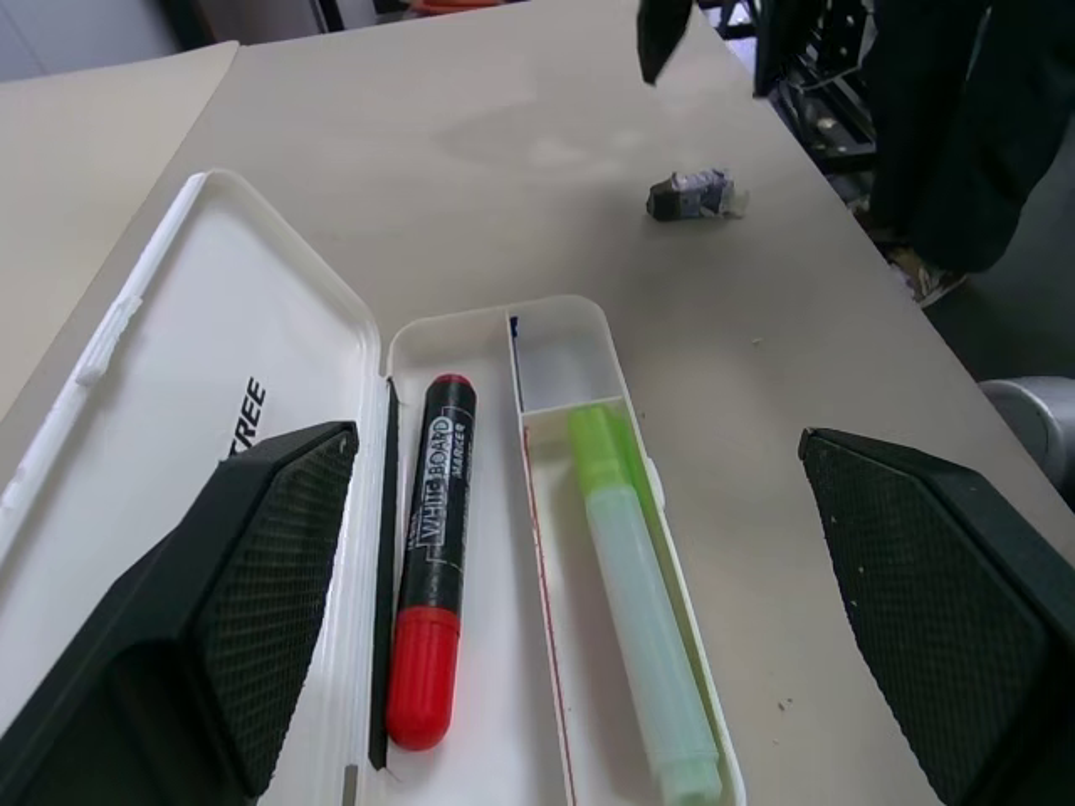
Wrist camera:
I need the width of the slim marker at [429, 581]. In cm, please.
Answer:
1.6 cm
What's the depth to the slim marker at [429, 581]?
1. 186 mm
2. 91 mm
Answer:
1.
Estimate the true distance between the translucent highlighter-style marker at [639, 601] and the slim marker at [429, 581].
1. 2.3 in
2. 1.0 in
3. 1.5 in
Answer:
1.
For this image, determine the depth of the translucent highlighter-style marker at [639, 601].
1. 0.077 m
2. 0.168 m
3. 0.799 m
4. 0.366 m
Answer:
2.
